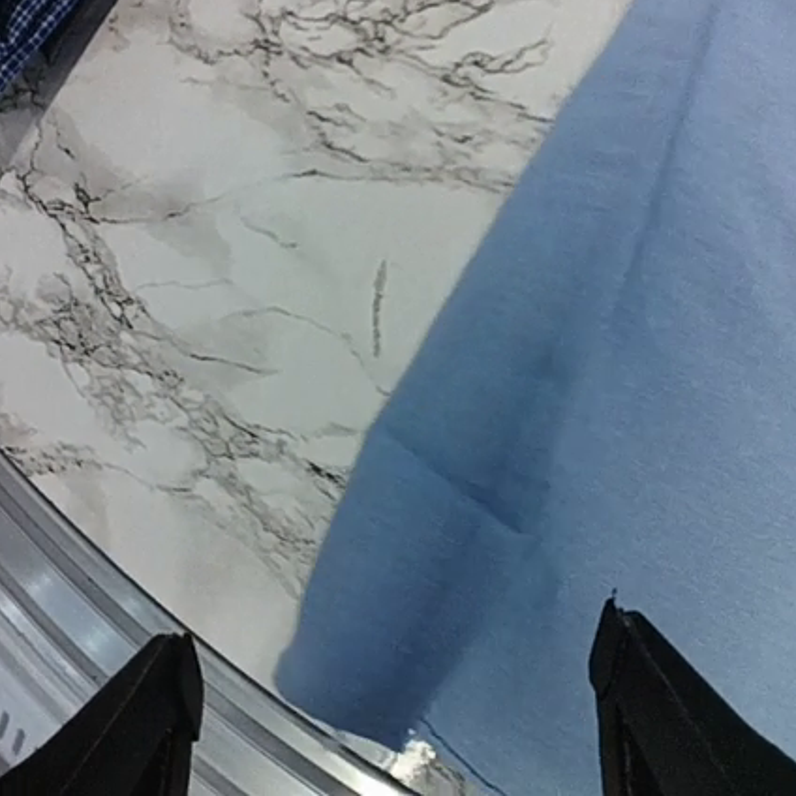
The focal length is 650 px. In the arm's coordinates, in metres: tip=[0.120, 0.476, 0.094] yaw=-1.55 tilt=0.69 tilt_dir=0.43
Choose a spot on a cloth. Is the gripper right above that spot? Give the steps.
Cloth: at (693, 393)
Spot straight below the gripper: (470, 574)
Error right in the image ≈ 0.063 m
Error up in the image ≈ 0.048 m
Image right, in the arm's axes = (cos(yaw), sin(yaw)) = (cos(-1.55), sin(-1.55)) = (0.021, -1.000)
Image up, in the arm's axes = (-sin(yaw), cos(yaw)) = (1.000, 0.021)
Move = error right × image right + error up × image up = 0.063 × (0.021, -1.000) + 0.048 × (1.000, 0.021) = (0.049, -0.062) m
Target = tip + move = (0.120, 0.476) + (0.049, -0.062) = (0.169, 0.414) m
Distance to move = √(0.049² + (-0.062)²) = 0.079 m
Lined up (within 0.02 m)? 0.079 ≥ 0.02, so no
